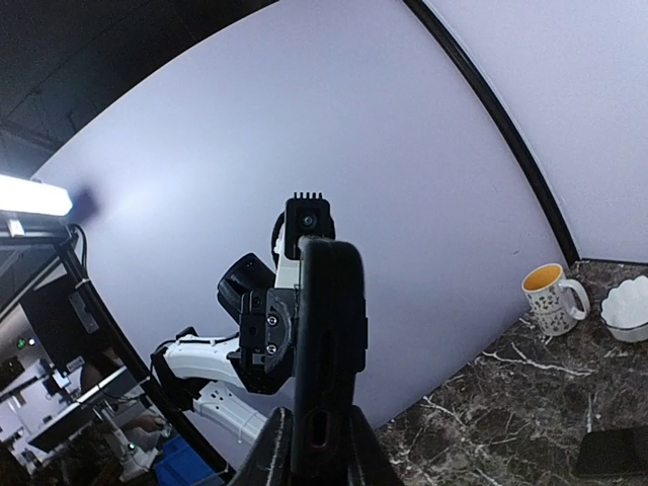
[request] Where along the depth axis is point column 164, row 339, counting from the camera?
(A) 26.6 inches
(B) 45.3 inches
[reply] A
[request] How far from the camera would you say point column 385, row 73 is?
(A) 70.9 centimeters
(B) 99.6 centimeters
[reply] A
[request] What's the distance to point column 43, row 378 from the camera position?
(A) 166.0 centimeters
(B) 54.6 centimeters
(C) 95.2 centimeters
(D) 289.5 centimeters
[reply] D
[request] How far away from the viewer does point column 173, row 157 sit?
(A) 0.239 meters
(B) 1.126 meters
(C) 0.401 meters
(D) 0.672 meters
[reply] D
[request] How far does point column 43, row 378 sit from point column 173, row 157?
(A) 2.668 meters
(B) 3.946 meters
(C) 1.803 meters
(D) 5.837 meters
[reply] B
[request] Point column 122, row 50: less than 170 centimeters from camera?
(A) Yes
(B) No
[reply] B
